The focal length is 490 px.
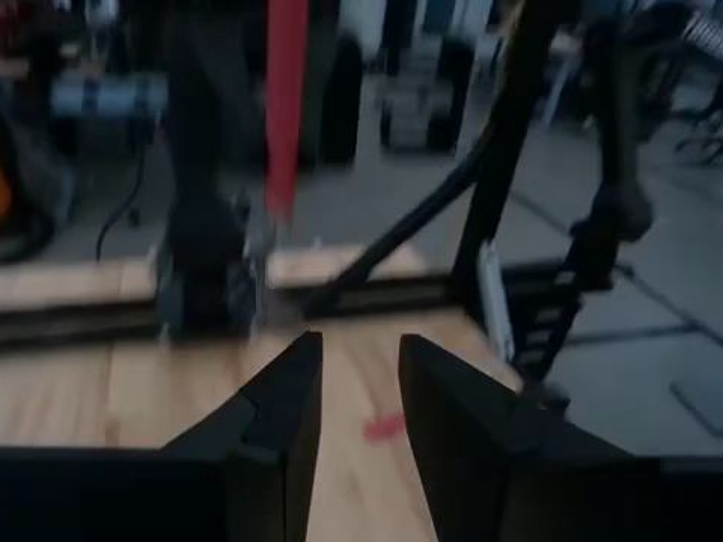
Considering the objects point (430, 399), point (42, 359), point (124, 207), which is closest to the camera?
point (430, 399)

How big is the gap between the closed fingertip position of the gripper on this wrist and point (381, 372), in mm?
492

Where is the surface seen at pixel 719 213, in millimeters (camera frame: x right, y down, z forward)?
(2482, -403, 3563)

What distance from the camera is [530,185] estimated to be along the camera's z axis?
3488 millimetres

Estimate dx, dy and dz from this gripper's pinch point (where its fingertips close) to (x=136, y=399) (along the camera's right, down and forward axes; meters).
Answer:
(-0.242, 0.117, 0.391)

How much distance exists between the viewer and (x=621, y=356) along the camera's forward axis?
2012mm

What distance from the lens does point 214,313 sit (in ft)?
1.926

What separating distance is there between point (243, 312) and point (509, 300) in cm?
39.2

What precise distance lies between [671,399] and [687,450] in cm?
24.1

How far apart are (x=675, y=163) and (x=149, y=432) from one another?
199.56 inches

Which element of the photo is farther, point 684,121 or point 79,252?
point 684,121

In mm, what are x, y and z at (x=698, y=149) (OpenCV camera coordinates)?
(3041, -1098, 4631)

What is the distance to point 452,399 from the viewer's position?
76mm

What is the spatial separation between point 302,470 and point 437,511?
0.027 meters

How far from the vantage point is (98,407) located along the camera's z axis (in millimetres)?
486

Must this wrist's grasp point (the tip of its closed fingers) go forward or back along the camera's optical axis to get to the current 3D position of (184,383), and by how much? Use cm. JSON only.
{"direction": "forward", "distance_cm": 42.1}

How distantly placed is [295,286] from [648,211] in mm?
519

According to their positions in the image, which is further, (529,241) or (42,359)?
(529,241)

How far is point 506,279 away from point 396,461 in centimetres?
38.4

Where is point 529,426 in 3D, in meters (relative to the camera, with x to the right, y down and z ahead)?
(0.022, 0.021, 0.067)

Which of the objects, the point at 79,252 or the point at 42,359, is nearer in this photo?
the point at 42,359

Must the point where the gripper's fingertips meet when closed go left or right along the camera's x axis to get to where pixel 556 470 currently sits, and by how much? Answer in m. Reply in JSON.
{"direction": "right", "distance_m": 0.018}

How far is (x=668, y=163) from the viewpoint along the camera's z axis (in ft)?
14.485

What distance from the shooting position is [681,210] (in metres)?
3.505

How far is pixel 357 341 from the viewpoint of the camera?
63.4 centimetres

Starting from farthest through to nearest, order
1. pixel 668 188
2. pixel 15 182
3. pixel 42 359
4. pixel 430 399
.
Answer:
pixel 668 188 → pixel 15 182 → pixel 42 359 → pixel 430 399

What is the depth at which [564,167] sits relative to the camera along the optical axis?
12.820ft
